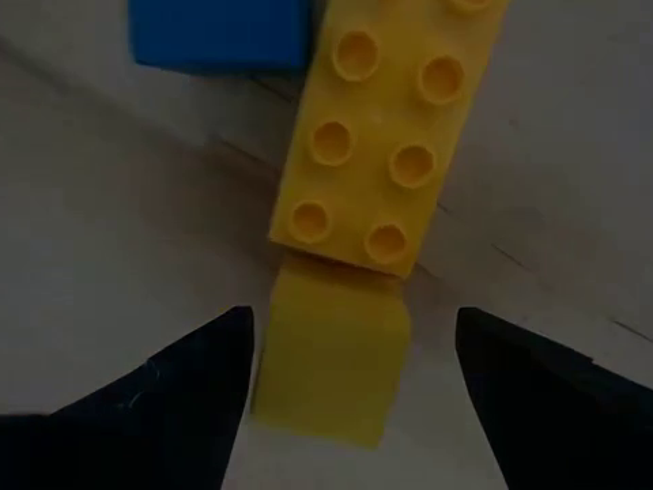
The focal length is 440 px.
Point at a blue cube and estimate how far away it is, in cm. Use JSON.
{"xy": [218, 31], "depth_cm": 7.2}
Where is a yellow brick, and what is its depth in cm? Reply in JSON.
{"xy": [388, 129], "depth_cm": 8.4}
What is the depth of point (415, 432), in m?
0.129
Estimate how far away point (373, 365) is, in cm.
8.6
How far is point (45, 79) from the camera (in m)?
0.106
